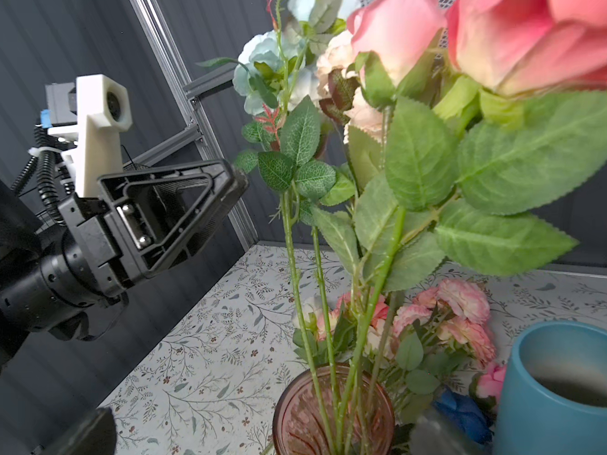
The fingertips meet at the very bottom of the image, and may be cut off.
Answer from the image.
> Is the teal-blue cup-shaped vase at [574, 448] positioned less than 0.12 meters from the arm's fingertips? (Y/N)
N
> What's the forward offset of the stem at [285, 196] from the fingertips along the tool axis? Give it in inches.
7.1 inches
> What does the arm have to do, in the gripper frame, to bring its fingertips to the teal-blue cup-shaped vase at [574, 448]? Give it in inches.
right by 8.2 inches, then down by 4.6 inches, then forward by 2.8 inches
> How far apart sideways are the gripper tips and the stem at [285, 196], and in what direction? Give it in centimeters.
right by 1.3 centimeters
